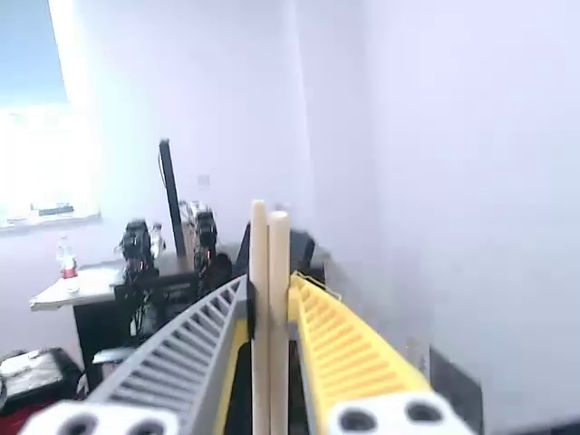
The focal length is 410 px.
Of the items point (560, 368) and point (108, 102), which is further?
point (108, 102)

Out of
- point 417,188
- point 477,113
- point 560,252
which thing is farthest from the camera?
point 417,188

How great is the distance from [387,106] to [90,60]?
49.69 inches

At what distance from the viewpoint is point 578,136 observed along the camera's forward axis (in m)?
0.779

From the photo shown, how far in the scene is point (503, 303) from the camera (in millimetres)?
1006

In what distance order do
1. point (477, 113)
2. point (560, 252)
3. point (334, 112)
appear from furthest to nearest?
point (334, 112), point (477, 113), point (560, 252)

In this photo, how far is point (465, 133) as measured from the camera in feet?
3.575

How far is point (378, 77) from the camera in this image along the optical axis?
153.0cm

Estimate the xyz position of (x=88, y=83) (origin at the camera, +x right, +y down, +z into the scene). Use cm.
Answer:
(-82.3, -55.3, 177.6)

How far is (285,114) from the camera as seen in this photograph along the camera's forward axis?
1805 mm

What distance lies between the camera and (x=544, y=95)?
84.3 cm

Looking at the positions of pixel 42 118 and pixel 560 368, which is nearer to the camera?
pixel 560 368

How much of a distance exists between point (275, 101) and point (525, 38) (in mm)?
1077

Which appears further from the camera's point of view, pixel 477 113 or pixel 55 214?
pixel 55 214

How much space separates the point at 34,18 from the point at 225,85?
0.881m

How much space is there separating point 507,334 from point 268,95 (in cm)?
128.1

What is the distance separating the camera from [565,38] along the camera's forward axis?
783 mm

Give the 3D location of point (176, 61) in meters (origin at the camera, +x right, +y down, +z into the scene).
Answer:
(-0.445, -0.649, 1.772)

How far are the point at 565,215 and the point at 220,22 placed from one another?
1495 mm

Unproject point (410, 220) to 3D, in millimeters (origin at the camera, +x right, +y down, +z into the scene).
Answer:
(443, 27, 1395)

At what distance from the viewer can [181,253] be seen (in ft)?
4.757

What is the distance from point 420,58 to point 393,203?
1.633 feet

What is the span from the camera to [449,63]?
1.127 meters
